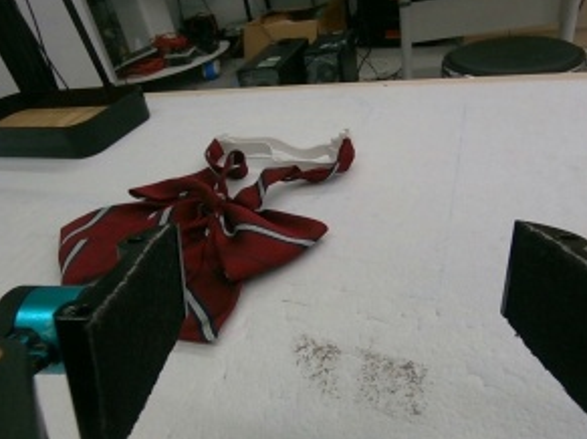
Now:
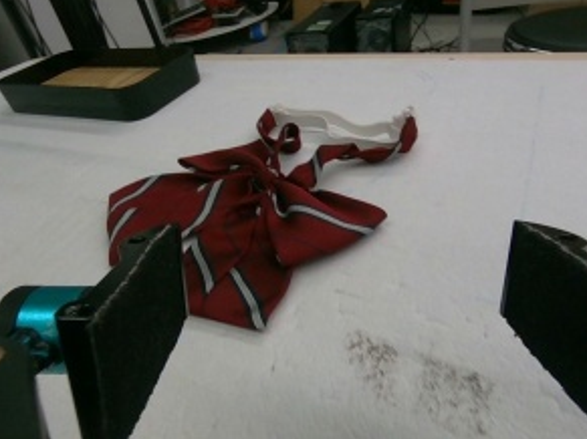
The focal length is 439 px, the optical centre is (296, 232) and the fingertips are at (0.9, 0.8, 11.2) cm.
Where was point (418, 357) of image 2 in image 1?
[359, 353]
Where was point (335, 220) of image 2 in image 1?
[280, 236]
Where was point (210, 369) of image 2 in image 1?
[165, 383]
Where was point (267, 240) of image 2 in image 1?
[216, 259]
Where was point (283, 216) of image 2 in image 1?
[231, 235]
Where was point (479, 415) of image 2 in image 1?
[414, 398]
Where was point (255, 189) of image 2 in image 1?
[204, 213]
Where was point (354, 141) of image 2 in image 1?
[296, 164]
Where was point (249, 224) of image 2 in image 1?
[198, 246]
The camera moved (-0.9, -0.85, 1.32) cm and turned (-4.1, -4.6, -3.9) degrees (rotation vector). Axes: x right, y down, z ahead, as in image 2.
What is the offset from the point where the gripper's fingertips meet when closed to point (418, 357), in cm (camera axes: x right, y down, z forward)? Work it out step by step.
In image 1: (359, 353)
Lens distortion: small
Corrected for the turn = (359, 353) rotated by (4.1, 4.6, 3.9) degrees = (387, 326)
Shift in x = 387 - 418 = -31 px
Pixels from centre = 387 - 296 = 91 px
Depth = (focal length · move right - pixels from centre · move ahead) / shift = (439 · (-0.9) - 91 · 1.32) / (-31) = (-395.1 - 120.12) / (-31) = -515.22 / (-31) = 16.6 cm
Right of the camera = (x - centre x) · depth / focal length = (418 - 296) · 16.6 / 439 = 4.6 cm
Down from the camera = (y - centre y) · depth / focal length = (357 - 232) · 16.6 / 439 = 4.7 cm
Offset = (right, down, depth) - fingertips = (4.6, 4.7, 16.6) - (0.9, 0.8, 11.2) = (3.7, 3.9, 5.4) cm
Between the fingers? no
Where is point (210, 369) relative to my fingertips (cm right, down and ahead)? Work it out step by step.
In image 1: (165, 383)
Lens distortion: small
Corrected for the turn = (165, 383) rotated by (4.1, 4.6, 3.9) degrees = (196, 338)
Shift in y = 338 - 369 = -31 px
Pixels from centre = 338 - 232 = 106 px
Depth = (focal length · move down - pixels from centre · move ahead) / shift = (439 · (-0.85) - 106 · 1.32) / (-31) = (-373.15 - 139.92) / (-31) = -513.07 / (-31) = 16.6 cm
Right of the camera = (x - centre x) · depth / focal length = (210 - 296) · 16.6 / 439 = -3.3 cm
Down from the camera = (y - centre y) · depth / focal length = (369 - 232) · 16.6 / 439 = 5.2 cm
Offset = (right, down, depth) - fingertips = (-3.3, 5.2, 16.6) - (0.9, 0.8, 11.2) = (-4.2, 4.4, 5.4) cm
Between the fingers? no
